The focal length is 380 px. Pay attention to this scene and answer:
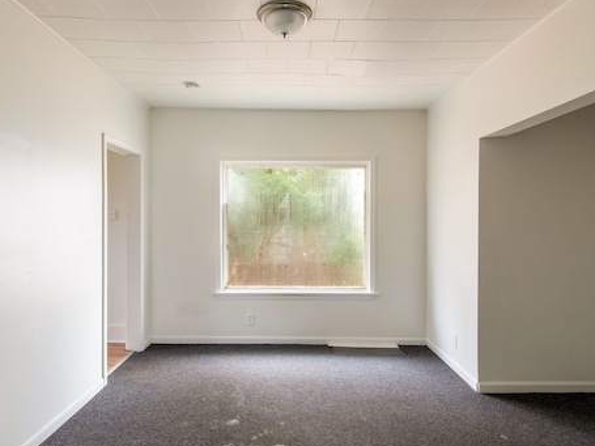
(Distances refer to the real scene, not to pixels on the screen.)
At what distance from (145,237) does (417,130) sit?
10.2ft

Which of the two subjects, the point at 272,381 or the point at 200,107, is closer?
the point at 272,381

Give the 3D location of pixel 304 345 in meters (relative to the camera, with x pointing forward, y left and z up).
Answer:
(4.08, -0.06, -1.33)

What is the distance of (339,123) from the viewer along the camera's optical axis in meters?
4.18

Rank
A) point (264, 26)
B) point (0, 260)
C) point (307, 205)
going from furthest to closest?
point (307, 205), point (264, 26), point (0, 260)

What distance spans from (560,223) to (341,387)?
2.17 meters

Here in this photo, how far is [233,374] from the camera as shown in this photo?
10.7 ft

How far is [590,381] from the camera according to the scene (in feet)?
10.1

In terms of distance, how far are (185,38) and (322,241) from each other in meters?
2.52

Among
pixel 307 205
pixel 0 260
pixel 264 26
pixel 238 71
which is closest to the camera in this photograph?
pixel 0 260

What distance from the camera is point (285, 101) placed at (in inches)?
150

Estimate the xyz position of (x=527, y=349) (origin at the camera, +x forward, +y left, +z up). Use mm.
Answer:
(3083, -1822, -1012)

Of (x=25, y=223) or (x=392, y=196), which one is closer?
(x=25, y=223)

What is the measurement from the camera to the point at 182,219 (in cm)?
407

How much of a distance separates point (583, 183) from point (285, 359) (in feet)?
9.61

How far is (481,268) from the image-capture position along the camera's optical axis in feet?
10.1

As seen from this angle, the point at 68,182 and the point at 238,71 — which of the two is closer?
the point at 68,182

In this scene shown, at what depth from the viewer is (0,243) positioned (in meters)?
1.89

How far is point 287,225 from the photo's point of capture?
14.0 feet

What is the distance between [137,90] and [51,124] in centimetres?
128

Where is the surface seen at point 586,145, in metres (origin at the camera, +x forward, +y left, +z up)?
(3.10, -2.26, 0.60)

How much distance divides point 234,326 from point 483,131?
2999 mm

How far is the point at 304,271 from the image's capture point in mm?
4273
